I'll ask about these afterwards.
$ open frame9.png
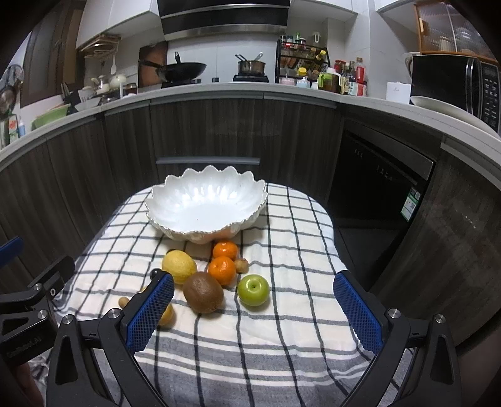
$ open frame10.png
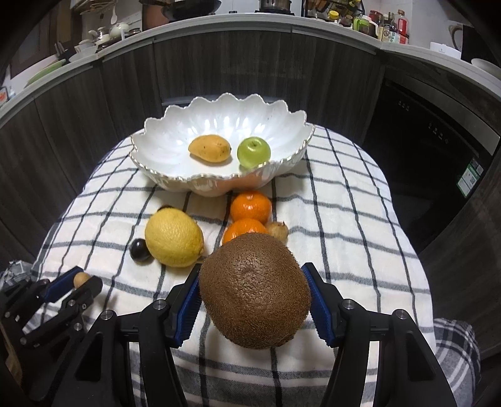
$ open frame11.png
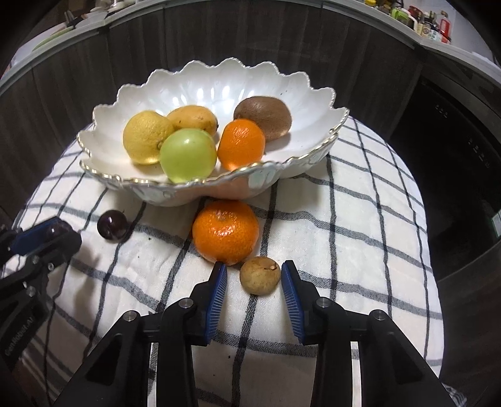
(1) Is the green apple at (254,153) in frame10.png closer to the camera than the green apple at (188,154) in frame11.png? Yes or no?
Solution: no
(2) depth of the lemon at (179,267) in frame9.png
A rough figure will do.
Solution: 0.28 m
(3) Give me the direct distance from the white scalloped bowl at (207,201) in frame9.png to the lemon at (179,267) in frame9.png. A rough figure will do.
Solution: 0.27 m
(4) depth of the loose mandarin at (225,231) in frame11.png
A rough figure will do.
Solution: 0.12 m
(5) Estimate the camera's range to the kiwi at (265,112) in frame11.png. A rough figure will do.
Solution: 0.17 m
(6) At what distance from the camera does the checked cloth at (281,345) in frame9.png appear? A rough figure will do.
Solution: 0.22 m
